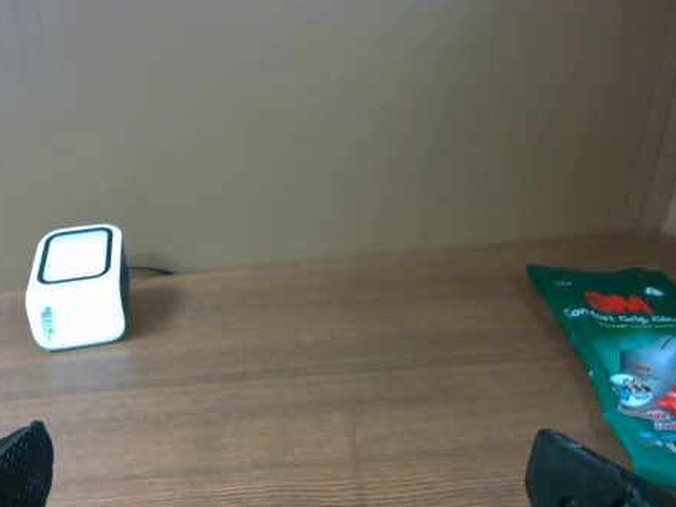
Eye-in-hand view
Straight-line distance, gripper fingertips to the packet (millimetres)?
approx 419 millimeters
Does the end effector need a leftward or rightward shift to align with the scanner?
It's left for the scanner.
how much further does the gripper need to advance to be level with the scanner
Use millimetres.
Close to 359 millimeters.
